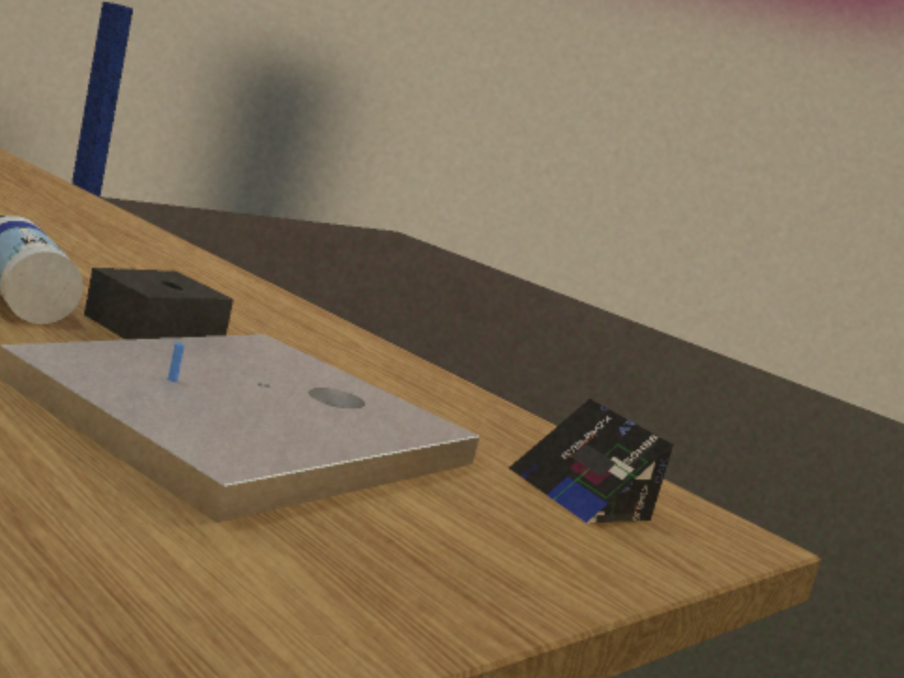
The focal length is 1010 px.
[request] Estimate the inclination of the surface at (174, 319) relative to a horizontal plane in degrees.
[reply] 90°
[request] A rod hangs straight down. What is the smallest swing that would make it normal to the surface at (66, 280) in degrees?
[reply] 90°
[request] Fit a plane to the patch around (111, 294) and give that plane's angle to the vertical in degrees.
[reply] 0°
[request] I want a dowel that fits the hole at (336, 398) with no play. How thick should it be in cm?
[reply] 3 centimeters
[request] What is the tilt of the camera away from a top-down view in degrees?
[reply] 78°
